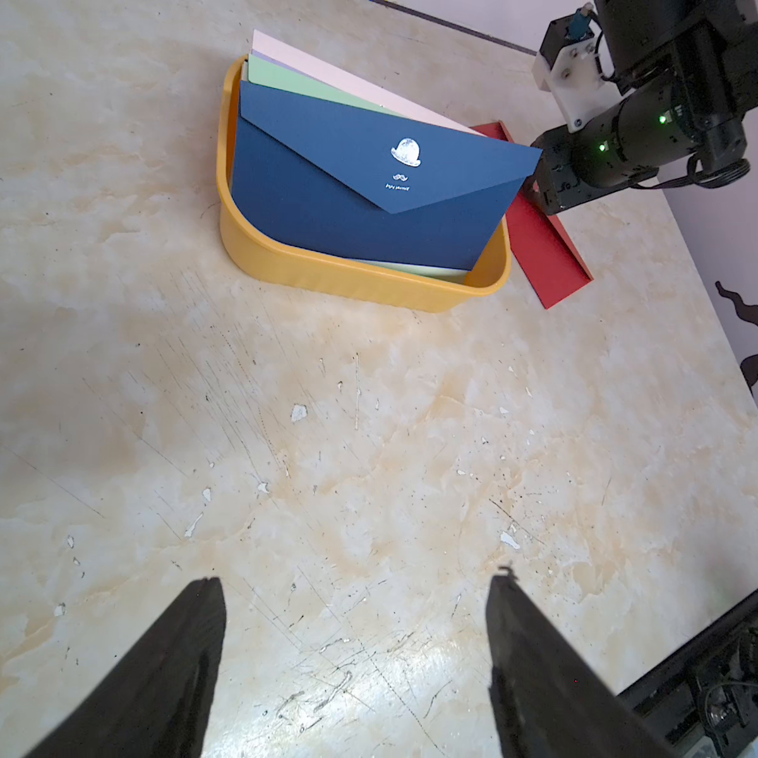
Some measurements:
(1) How far does the TCP still need to travel forward to reach the level of the navy envelope seen at (326, 191)?
Solution: about 0.246 m
(2) For a straight-on approach to the navy envelope seen at (326, 191), what lateral and vertical repositioning does the gripper need first?
Solution: 0.013 m left, 0.056 m up
